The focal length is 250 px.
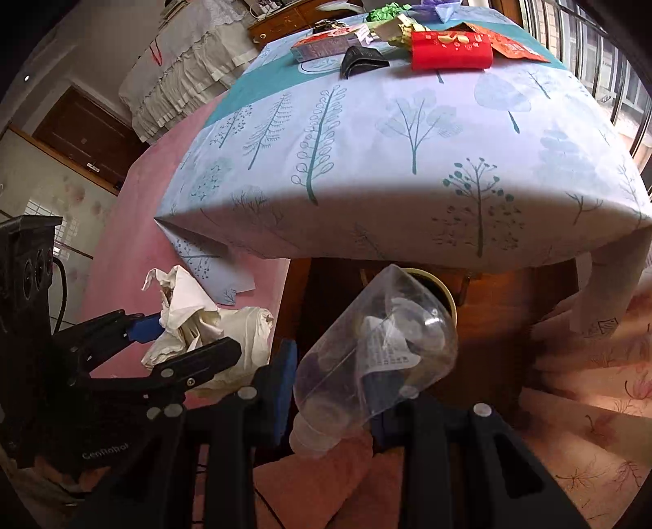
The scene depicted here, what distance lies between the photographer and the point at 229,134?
0.32 metres

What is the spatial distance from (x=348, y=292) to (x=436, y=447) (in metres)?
0.79

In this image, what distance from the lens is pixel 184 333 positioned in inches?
4.98

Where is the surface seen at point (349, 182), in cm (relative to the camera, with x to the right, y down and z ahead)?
(1.7, -7.7, 18.3)

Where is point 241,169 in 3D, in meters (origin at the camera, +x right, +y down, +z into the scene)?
(-0.098, -0.128, 0.256)

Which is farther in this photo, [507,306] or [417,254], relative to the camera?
[507,306]

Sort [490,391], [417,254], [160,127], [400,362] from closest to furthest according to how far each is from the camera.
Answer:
[400,362], [417,254], [490,391], [160,127]

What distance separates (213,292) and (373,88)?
0.43 meters

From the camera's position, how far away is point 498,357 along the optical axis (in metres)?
0.60

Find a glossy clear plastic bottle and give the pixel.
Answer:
(378, 358)

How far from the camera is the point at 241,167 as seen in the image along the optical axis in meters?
0.26

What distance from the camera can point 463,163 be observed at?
143 mm

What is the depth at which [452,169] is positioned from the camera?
0.15 m

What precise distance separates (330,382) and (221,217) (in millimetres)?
259

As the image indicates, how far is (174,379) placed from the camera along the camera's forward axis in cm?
9.5

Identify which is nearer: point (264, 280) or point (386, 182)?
point (386, 182)

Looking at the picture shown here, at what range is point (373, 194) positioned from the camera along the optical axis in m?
0.18

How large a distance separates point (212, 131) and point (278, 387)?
457 millimetres
